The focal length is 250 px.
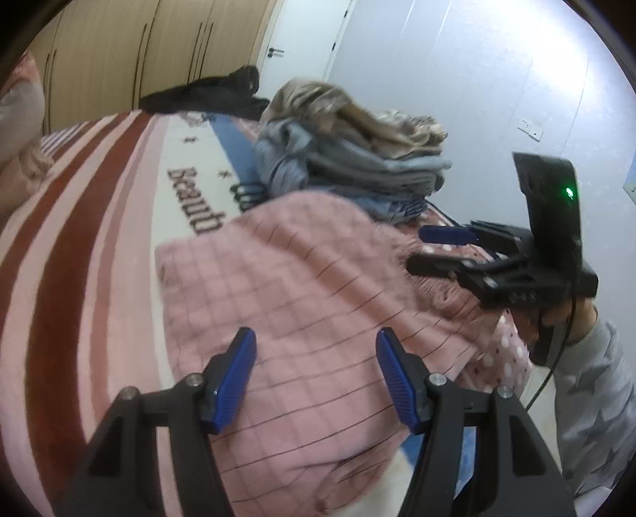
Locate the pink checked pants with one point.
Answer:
[301,278]

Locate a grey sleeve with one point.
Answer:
(596,390)

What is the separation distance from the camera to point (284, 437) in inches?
3.77

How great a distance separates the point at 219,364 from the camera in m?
0.085

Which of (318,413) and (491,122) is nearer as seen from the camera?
(318,413)

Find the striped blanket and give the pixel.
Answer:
(80,247)

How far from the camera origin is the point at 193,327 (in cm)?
13.9

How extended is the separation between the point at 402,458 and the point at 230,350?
0.489 feet

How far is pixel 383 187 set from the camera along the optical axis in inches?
12.25

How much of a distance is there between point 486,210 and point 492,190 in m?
0.146

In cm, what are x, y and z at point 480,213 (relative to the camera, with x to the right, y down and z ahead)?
(111.5, -37.3, 136.0)

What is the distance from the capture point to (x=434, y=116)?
4.631 feet

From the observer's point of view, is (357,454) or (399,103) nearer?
(357,454)

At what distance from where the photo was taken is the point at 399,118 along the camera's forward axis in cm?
26.7

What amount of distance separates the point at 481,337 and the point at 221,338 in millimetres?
194

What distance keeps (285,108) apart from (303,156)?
0.065 metres

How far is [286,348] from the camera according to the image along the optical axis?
0.135m

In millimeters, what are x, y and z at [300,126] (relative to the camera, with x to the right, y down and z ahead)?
(-16, -147, 223)

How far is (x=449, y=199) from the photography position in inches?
60.31

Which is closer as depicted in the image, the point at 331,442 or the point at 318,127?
the point at 331,442
